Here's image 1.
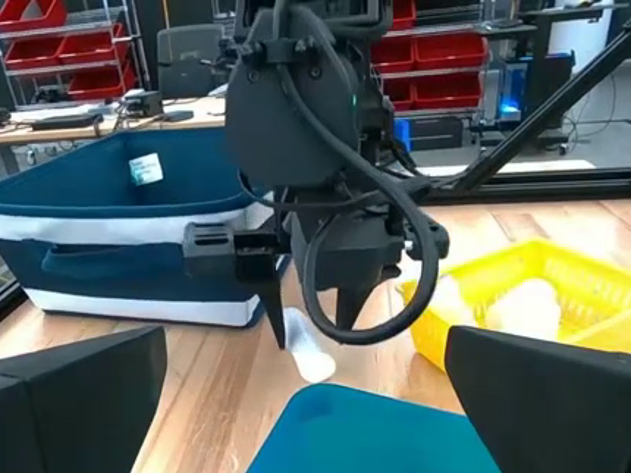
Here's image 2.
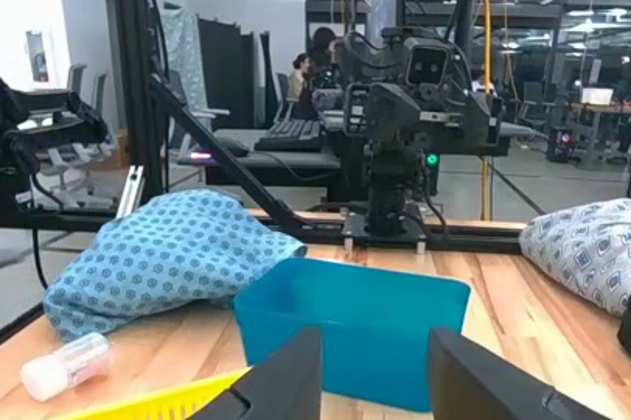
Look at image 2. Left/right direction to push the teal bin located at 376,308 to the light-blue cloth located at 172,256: left.
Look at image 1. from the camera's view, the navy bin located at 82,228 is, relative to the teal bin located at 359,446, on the left.
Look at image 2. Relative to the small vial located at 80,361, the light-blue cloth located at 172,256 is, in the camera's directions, 1.8 inches right, 3.4 inches up and 3.6 inches forward.
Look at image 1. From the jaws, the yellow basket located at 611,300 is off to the right as seen in the photo.
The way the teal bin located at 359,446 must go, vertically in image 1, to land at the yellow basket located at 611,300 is up.
